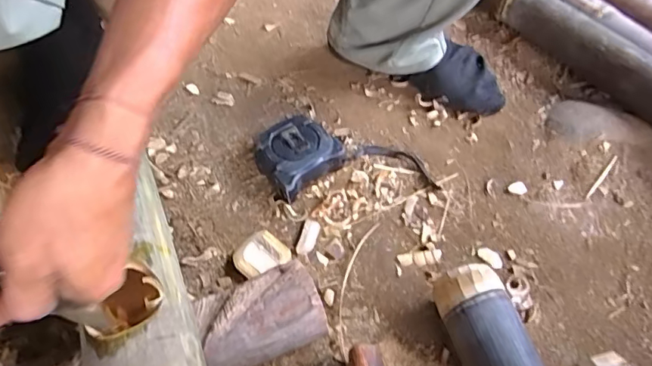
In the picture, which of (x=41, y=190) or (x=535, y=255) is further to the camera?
(x=535, y=255)

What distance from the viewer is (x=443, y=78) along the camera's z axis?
58.3 centimetres

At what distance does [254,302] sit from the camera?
407mm

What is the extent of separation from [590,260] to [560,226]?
0.143 feet

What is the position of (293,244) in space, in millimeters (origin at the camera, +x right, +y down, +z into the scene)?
(-34, 63, 491)

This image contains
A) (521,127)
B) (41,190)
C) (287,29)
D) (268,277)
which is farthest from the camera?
(287,29)

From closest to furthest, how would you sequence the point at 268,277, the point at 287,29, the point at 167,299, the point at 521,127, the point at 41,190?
the point at 41,190 → the point at 167,299 → the point at 268,277 → the point at 521,127 → the point at 287,29

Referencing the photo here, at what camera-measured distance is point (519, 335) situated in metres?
0.38

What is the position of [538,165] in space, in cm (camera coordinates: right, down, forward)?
(24.1, -1.9, 54.3)

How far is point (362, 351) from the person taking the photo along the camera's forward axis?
0.40m

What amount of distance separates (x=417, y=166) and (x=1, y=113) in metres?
0.46

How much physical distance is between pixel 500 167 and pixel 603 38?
0.21 m

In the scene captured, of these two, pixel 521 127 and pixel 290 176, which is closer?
pixel 290 176

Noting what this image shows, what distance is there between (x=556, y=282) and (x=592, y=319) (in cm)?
4.4

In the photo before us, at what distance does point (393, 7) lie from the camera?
20.80 inches

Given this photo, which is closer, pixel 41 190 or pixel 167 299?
pixel 41 190

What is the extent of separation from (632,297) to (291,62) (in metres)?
0.48

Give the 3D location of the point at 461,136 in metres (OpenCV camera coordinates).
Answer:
(0.162, -0.056, 0.574)

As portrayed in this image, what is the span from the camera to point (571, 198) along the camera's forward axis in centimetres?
52.2

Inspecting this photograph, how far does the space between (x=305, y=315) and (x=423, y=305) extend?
11.9 cm

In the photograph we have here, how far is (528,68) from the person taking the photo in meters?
0.64

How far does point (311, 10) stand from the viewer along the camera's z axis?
0.71 meters

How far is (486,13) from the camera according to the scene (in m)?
0.71
